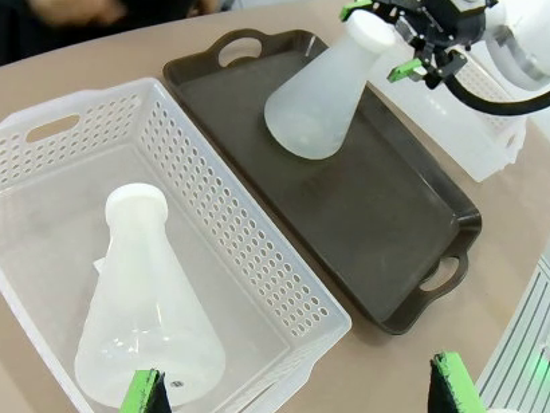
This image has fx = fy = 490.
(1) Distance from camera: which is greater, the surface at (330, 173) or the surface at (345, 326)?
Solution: the surface at (330, 173)
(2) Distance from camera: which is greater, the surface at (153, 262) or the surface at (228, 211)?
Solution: the surface at (228, 211)
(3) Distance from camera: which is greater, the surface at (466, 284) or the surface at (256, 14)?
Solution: the surface at (256, 14)
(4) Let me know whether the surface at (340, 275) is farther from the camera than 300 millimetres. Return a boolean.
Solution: true
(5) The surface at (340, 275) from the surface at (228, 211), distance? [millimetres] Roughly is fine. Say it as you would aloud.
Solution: one hundred thirty-four millimetres
